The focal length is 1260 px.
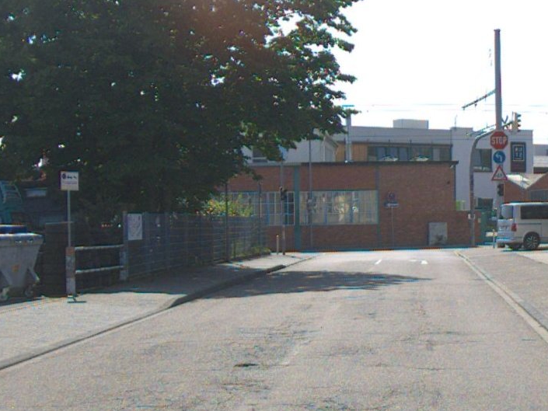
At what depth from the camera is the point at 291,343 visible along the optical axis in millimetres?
15877

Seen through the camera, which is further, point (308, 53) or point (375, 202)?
point (375, 202)

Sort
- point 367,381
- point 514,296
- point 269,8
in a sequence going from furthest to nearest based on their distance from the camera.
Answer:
point 269,8 → point 514,296 → point 367,381

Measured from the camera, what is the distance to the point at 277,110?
35543mm

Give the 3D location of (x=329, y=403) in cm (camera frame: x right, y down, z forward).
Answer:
(47, 161, 1076)

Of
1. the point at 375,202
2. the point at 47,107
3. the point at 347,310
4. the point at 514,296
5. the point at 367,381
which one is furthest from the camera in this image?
the point at 375,202

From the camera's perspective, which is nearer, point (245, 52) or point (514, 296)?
point (514, 296)

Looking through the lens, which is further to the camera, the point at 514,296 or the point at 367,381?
the point at 514,296

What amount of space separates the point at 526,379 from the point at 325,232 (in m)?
65.9

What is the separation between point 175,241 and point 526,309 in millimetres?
18515

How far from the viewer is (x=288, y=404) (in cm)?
1070

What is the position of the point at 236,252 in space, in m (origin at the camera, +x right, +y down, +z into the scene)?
(-1.36, 1.66, 47.79)

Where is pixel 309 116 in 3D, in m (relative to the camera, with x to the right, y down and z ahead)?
(1.08, -2.59, 38.31)

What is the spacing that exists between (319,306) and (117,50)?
50.7 feet

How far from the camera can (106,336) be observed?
18.7 metres

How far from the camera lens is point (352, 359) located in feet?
45.8

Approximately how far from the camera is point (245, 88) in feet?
115

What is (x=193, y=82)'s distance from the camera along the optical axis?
33.6m

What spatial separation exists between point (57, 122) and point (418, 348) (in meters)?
20.1

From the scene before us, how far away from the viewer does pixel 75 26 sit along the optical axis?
34.2 meters

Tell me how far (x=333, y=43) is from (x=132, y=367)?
2566 cm

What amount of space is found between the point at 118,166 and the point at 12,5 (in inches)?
196

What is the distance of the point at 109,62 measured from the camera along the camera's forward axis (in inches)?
1300
